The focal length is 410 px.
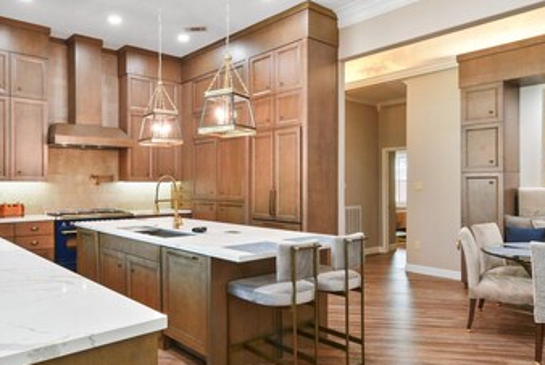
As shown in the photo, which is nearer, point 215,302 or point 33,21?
point 215,302

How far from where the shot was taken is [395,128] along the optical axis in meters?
8.48

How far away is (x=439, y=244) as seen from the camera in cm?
635

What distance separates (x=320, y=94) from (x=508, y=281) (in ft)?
8.01

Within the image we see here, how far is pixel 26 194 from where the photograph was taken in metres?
4.92

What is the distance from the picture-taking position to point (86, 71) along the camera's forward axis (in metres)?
5.14

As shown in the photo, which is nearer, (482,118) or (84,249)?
(84,249)

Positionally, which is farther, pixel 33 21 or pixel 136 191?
pixel 136 191

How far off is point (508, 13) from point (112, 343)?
4.04 m

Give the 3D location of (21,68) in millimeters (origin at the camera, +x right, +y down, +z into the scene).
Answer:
(-3010, -1362, 4506)

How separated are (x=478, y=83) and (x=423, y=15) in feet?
6.39

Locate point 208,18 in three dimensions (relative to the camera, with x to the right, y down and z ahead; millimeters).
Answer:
(-777, -1890, 4738)

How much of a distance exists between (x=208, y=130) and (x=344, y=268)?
57.2 inches

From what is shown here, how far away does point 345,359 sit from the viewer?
9.88 feet

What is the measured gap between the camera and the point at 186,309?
9.28ft

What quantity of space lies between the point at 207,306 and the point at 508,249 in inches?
112

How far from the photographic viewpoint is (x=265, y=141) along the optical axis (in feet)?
16.2

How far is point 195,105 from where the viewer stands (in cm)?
588

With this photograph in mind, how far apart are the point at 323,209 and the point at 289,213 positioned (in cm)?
37

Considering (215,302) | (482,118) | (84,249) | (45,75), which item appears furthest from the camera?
(482,118)

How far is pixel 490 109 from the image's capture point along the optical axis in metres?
5.66

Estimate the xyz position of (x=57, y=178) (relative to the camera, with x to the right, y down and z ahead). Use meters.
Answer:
(-2.97, -0.06, 5.23)

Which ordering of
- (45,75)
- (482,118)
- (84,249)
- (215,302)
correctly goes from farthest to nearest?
(482,118)
(45,75)
(84,249)
(215,302)
